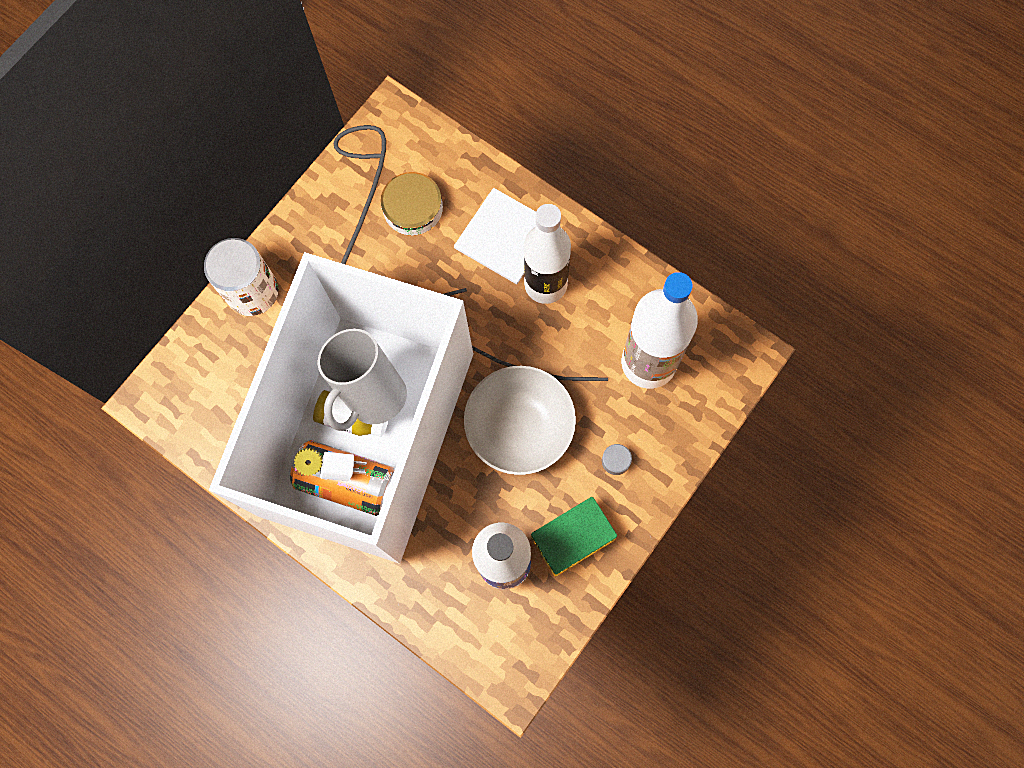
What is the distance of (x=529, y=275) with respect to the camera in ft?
4.562

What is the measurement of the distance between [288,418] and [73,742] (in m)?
1.076

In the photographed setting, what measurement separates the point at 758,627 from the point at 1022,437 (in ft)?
2.205

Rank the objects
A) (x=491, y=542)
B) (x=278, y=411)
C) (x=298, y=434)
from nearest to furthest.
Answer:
(x=491, y=542)
(x=278, y=411)
(x=298, y=434)

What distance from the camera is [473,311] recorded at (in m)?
1.467

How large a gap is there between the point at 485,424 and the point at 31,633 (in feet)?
3.984

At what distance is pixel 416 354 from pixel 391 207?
0.210m

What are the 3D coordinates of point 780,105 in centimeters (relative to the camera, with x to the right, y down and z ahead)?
(59.7, -62.0, 234.9)

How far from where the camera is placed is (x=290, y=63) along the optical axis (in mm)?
1652

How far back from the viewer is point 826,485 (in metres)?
2.129

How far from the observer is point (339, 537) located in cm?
124.9

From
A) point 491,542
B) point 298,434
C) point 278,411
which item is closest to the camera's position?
point 491,542

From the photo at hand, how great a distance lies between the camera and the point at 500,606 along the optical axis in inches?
53.65

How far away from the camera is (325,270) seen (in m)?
1.271

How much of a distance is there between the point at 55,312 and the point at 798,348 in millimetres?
1429

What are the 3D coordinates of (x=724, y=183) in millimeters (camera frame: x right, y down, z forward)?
(464, -437, 2304)

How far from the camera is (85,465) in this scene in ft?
7.119

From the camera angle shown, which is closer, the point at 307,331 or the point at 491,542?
the point at 491,542

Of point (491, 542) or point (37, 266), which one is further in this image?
point (37, 266)

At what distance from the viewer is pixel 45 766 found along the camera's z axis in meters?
2.020

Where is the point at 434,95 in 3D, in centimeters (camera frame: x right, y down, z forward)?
(-17.4, -64.8, 237.2)

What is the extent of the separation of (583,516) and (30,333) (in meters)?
0.828
